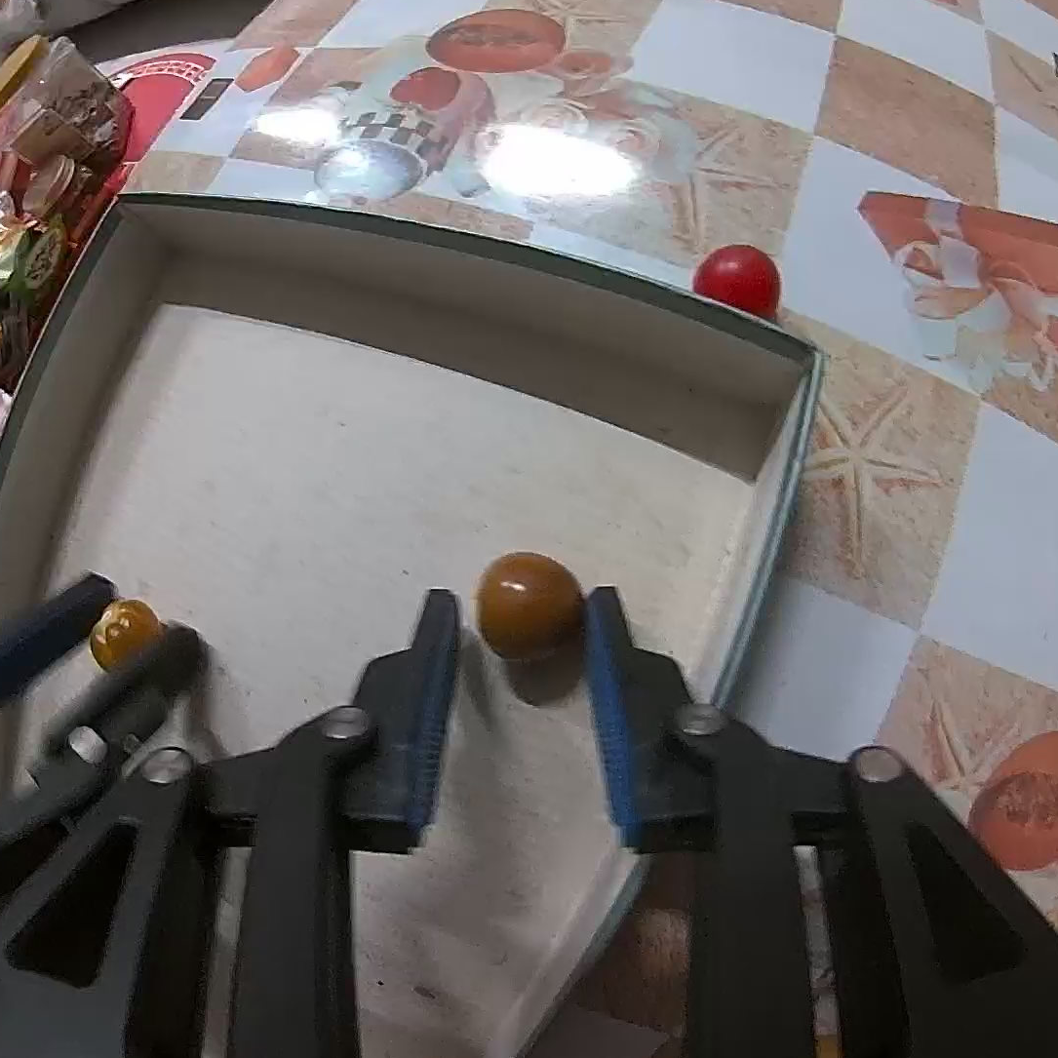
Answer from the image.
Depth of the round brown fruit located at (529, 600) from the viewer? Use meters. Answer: Roughly 0.109 meters
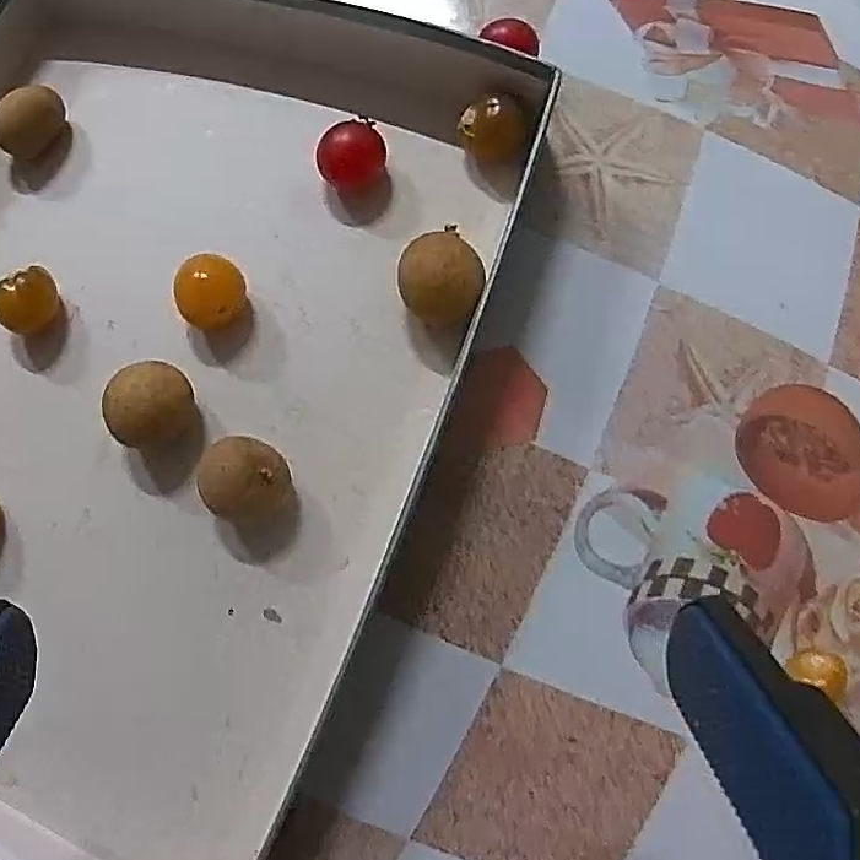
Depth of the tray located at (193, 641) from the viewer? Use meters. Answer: Roughly 0.213 meters
